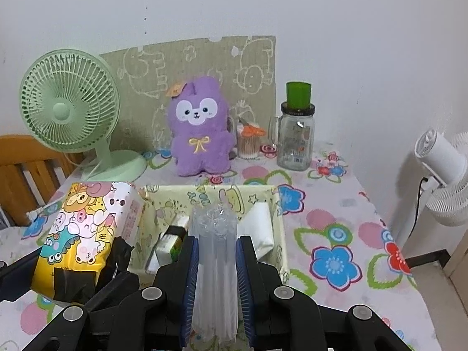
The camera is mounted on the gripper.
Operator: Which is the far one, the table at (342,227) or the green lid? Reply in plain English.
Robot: The green lid sits farther back.
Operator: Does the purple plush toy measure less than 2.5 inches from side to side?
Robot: no
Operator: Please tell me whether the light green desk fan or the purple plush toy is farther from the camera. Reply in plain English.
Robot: The purple plush toy sits farther back.
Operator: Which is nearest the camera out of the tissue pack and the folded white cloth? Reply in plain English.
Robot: The tissue pack, I think.
